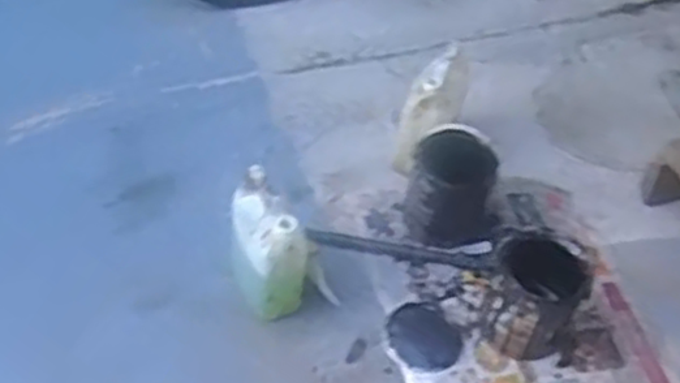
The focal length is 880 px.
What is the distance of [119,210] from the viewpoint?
1.969 m

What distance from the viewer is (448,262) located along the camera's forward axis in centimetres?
199.4

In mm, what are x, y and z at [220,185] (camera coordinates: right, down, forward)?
(-282, -14, 2054)

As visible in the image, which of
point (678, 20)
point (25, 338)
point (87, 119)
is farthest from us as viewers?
point (678, 20)

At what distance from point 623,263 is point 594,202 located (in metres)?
0.199

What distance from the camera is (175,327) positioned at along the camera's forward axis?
1.787 meters

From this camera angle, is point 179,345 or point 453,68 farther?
point 453,68

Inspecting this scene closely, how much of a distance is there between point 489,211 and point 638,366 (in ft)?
1.468

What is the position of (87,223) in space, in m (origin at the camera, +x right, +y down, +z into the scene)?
(-0.567, 0.073, 1.925)

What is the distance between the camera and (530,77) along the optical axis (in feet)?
8.214

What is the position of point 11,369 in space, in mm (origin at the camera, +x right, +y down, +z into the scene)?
(-655, 357, 1694)

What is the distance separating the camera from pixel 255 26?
8.232 ft

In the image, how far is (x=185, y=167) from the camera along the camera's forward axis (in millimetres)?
2089

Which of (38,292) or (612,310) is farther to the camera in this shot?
(612,310)

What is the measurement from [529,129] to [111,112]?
1.080m

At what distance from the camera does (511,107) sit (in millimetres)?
2392

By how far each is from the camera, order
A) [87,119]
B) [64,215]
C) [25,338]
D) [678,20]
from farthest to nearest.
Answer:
1. [678,20]
2. [87,119]
3. [64,215]
4. [25,338]

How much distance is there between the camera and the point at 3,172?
6.434 ft

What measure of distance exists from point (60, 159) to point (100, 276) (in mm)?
356

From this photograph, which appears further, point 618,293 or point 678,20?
point 678,20

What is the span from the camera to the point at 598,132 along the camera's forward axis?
2.389 m

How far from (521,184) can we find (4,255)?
1.231 m

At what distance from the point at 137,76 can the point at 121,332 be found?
2.714ft
